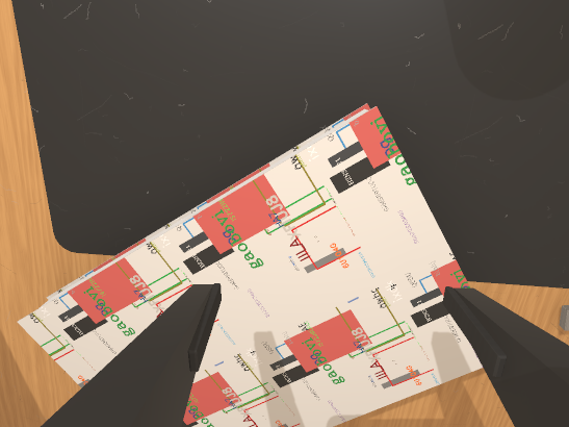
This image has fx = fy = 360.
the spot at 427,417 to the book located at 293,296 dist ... 4.9 inches.
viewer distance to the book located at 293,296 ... 6.3 inches.
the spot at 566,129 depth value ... 5.9 inches.
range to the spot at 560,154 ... 6.1 inches.
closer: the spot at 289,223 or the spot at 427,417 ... The spot at 289,223.
